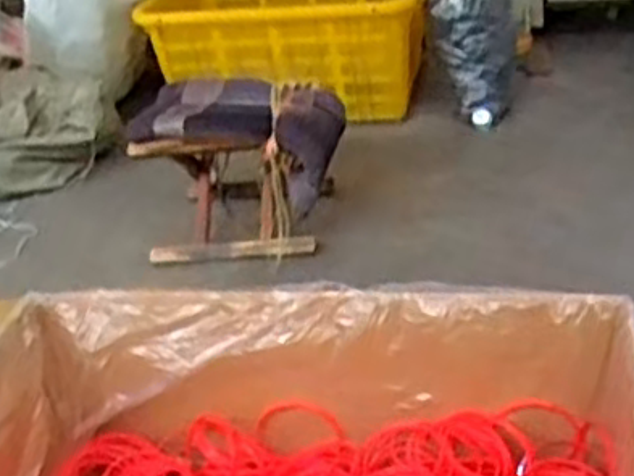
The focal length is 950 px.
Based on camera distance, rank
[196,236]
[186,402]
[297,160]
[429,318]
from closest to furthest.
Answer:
[429,318], [186,402], [297,160], [196,236]

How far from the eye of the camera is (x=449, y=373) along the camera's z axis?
2.922ft

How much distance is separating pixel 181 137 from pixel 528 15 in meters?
1.034

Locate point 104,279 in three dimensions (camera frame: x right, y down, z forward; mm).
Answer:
(-364, 72, 1675)

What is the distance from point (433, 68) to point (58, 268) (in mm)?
838

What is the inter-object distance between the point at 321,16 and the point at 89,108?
49.1 cm

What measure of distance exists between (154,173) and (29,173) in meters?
0.226

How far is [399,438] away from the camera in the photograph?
2.943ft

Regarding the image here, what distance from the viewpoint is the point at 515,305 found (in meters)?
0.844

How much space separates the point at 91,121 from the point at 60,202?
18.2 cm

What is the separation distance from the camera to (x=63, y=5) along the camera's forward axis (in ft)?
6.350

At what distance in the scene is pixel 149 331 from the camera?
3.034 feet

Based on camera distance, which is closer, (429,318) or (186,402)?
(429,318)

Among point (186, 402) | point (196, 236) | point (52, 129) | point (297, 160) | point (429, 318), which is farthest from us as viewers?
point (52, 129)

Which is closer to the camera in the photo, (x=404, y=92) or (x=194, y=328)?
(x=194, y=328)

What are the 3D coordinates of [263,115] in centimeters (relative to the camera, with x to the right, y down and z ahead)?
(-8.5, -19.9, 155.6)

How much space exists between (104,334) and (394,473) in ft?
1.003

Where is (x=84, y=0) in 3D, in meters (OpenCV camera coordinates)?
(-0.454, -0.466, 1.921)

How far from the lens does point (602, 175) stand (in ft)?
5.452

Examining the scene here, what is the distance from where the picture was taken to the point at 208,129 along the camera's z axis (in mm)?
1519

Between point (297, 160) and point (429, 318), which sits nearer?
point (429, 318)

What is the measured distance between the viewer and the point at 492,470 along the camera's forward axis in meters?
0.891

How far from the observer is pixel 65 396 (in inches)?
38.18
